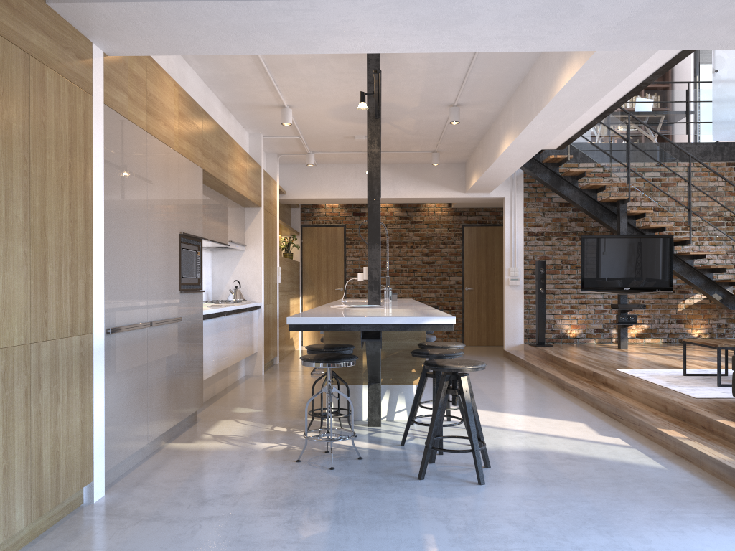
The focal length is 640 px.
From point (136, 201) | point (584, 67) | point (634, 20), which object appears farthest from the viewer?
point (584, 67)

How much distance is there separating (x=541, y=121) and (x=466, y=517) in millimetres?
3548

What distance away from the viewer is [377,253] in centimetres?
478

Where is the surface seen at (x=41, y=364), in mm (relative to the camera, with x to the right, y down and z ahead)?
(-1348, 327, 2636)

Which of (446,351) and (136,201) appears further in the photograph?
(446,351)

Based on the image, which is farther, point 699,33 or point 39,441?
point 699,33

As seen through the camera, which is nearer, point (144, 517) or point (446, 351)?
point (144, 517)

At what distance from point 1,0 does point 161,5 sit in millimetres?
605

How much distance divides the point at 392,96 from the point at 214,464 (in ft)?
12.6

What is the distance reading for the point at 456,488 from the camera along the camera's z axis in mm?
3312

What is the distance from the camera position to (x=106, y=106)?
3267 mm

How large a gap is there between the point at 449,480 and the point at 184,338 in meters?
2.18

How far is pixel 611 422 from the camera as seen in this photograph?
4.91 m

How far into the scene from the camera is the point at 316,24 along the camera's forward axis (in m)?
2.91

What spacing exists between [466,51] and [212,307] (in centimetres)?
345

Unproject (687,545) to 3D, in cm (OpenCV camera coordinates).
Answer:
(130, 106, 258)

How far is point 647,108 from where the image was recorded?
9.45m

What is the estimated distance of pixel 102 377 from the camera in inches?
126

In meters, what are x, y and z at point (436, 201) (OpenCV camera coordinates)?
(1.06, -1.29, 9.80)

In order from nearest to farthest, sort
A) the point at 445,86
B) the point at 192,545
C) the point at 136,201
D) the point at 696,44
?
the point at 192,545 < the point at 696,44 < the point at 136,201 < the point at 445,86

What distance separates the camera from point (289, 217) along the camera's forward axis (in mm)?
10959

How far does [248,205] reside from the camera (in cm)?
734

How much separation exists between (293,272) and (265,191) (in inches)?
104
